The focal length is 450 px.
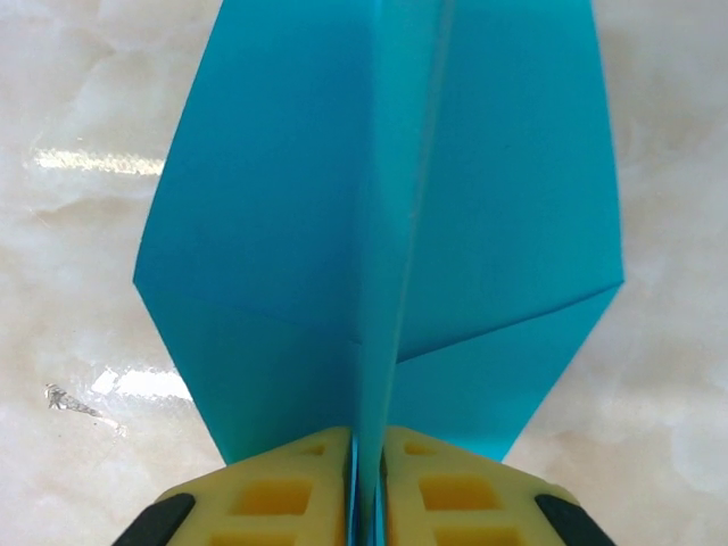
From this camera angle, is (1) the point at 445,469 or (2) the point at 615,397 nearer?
(1) the point at 445,469

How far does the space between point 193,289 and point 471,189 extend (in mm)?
64

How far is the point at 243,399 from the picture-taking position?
4.12 inches

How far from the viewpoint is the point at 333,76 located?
9.0 centimetres

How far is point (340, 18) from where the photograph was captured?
0.09 metres

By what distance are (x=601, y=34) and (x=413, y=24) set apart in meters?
0.04

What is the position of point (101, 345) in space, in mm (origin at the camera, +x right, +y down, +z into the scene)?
(-61, 16, 103)

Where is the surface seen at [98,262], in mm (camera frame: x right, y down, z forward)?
(-59, -4, 98)

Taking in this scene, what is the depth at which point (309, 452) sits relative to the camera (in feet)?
0.26

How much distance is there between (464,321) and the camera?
0.332ft

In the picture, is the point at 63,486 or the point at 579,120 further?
the point at 63,486

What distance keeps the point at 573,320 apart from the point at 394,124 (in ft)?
0.20

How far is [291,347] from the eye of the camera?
0.335ft

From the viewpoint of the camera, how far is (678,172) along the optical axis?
0.312ft

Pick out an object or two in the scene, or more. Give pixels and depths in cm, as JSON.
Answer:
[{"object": "paper plane", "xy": [261, 228], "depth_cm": 9.6}]

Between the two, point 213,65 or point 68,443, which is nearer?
point 213,65

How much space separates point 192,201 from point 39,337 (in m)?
0.05

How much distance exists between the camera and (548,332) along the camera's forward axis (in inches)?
4.07
